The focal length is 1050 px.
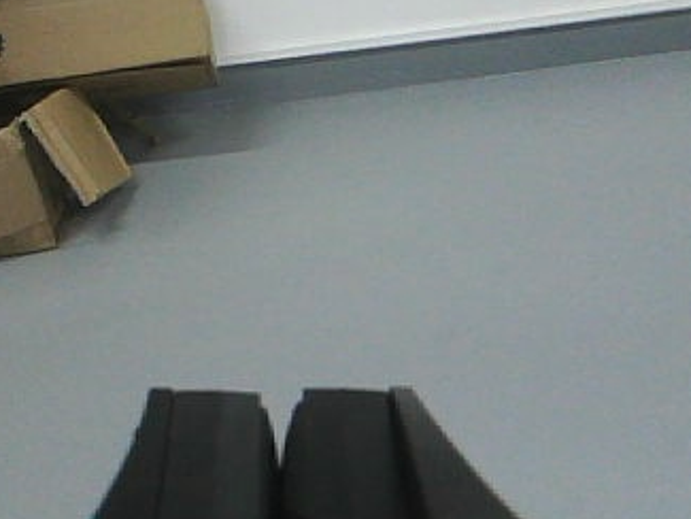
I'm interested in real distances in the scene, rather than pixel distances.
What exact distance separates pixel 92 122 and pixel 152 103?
37.2cm

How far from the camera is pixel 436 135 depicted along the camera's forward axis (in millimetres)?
2187

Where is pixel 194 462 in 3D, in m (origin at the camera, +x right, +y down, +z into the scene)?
(-0.016, 0.021, 0.112)

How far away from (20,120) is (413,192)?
0.73 m

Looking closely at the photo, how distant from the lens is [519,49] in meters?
2.39

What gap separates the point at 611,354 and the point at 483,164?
611mm

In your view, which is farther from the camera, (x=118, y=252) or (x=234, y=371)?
(x=118, y=252)

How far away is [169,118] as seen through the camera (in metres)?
2.38

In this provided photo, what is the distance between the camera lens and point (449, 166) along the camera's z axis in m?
2.07

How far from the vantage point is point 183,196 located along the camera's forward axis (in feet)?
6.80

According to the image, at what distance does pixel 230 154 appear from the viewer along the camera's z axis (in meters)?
2.20

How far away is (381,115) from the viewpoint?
2290mm

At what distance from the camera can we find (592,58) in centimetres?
241.3

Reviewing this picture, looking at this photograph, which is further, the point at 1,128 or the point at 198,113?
the point at 198,113

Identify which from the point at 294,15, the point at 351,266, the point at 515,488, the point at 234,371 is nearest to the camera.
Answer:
the point at 515,488

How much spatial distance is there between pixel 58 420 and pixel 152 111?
1.04m

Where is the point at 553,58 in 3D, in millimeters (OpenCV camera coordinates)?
(471, -457, 2404)

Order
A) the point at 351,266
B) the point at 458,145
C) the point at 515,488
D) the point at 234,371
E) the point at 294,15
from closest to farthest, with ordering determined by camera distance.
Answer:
the point at 515,488, the point at 234,371, the point at 351,266, the point at 458,145, the point at 294,15

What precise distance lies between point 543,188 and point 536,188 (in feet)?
0.04

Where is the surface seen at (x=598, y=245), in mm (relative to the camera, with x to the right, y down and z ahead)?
(420, -25, 1796)

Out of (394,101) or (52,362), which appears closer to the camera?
(52,362)

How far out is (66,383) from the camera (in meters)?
1.59

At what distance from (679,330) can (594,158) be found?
547 mm
